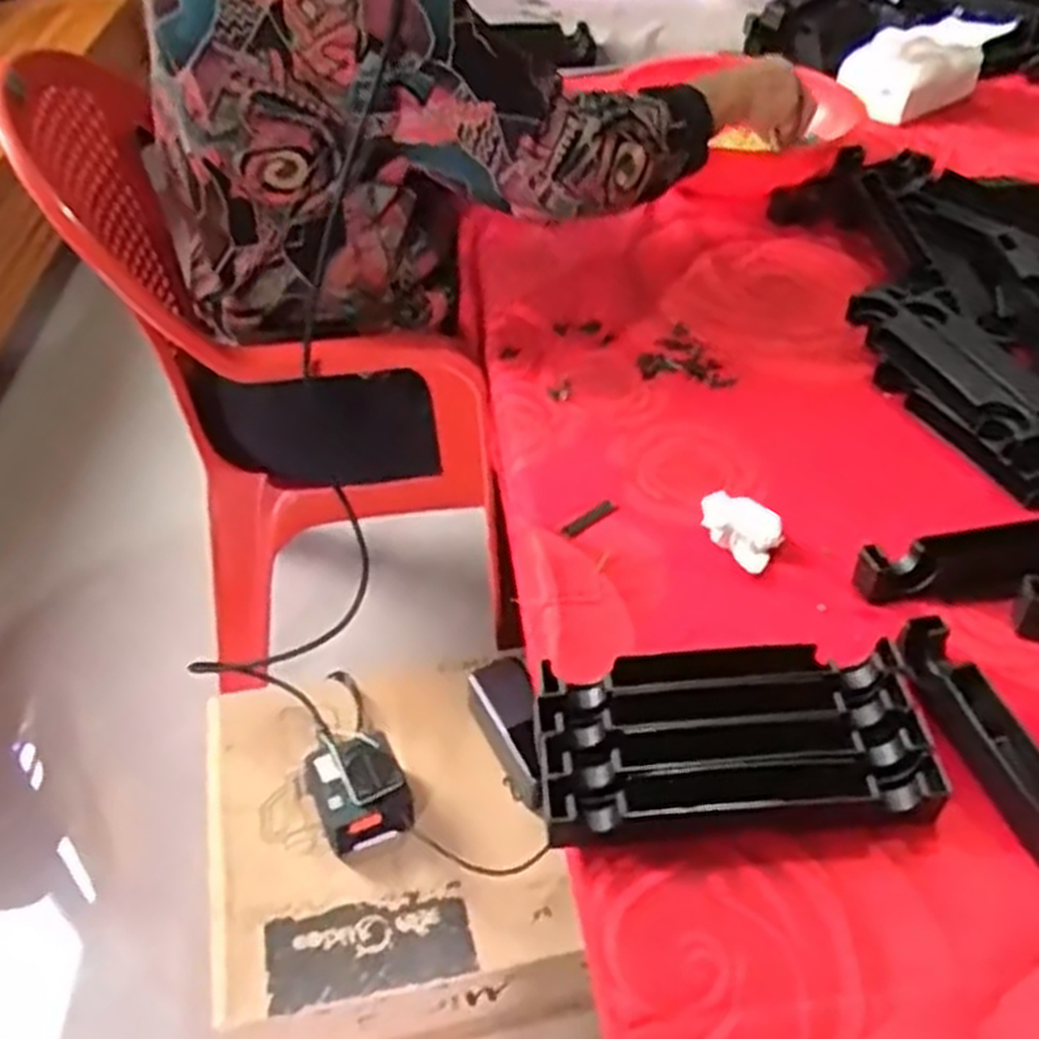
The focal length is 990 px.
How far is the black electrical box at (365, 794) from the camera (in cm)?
83.1
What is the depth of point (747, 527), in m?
0.621
